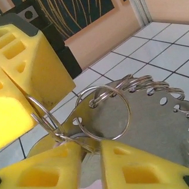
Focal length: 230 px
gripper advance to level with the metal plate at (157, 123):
3.1 centimetres
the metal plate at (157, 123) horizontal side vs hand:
Right
